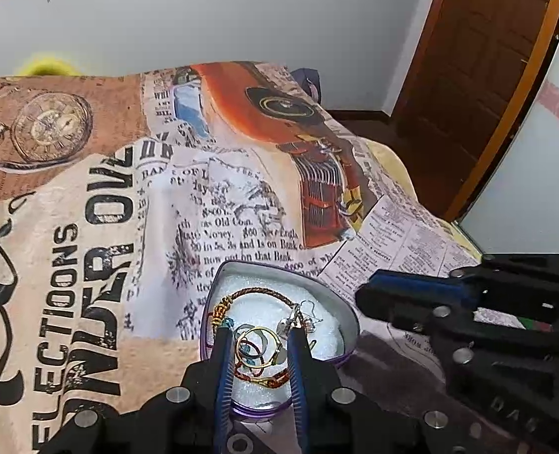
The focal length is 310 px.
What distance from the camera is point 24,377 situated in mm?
116

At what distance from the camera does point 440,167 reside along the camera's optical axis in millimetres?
1774

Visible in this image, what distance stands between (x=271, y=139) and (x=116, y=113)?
0.808ft

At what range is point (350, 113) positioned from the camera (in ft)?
6.361

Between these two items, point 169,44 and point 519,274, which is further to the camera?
point 169,44

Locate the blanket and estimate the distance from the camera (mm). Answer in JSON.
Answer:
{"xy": [73, 249], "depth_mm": 194}

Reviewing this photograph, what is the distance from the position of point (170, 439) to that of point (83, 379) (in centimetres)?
10.2

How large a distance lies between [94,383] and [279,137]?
44.3 cm

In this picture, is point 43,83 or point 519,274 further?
point 43,83

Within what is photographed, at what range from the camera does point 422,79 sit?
1.689 metres

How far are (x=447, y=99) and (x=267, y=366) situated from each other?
6.511ft

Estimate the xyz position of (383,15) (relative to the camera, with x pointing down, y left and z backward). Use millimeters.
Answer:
(-1286, -632, -1445)

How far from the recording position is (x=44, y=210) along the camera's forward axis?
0.196 meters

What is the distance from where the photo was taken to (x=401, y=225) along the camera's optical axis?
303 mm

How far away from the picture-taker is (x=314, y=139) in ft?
1.575

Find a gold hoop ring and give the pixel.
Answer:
[260, 344]

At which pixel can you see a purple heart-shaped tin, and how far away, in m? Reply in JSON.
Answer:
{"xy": [349, 323], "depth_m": 0.186}

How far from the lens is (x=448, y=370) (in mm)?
85

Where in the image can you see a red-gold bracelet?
[257,294]

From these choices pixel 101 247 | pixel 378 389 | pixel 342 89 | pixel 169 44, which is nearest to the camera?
pixel 378 389

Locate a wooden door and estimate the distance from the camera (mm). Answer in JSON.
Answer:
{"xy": [486, 64], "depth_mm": 1275}

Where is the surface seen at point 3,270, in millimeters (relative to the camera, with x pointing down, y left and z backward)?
(26, 211, -162)
